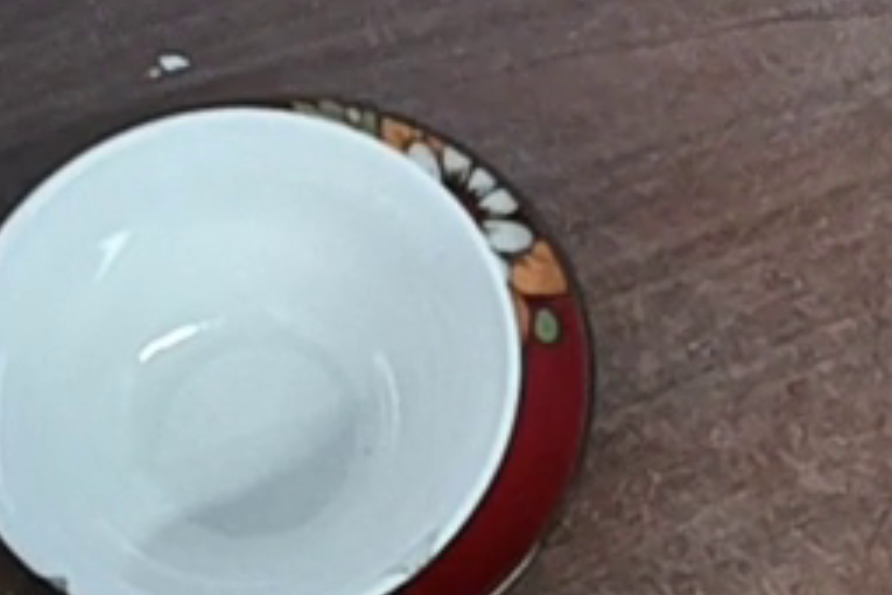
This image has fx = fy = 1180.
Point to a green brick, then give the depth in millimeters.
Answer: Not in the image
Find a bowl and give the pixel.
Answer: (225,383)
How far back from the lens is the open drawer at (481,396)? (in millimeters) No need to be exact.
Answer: Open drawer not visible
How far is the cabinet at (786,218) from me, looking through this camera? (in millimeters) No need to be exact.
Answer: Cabinet not found
